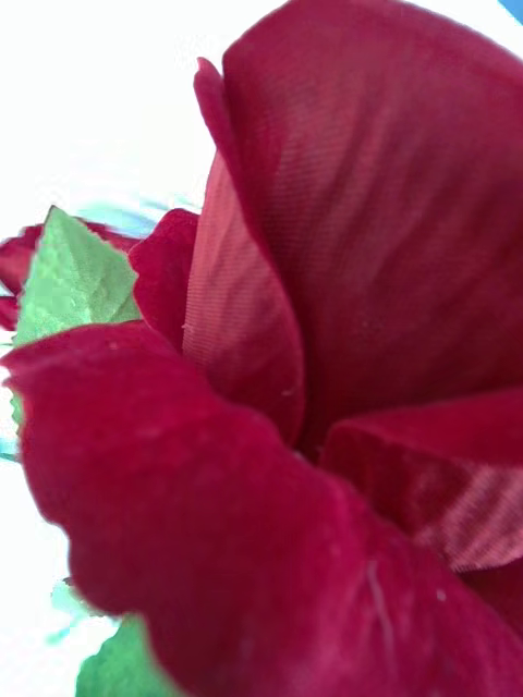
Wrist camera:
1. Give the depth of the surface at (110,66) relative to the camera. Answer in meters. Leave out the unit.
0.229
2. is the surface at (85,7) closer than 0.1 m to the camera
Nope.
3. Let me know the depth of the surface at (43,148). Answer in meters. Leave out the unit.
0.226
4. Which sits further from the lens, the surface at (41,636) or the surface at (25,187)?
surface at (41,636)
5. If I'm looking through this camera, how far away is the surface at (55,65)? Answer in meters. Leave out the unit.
0.220
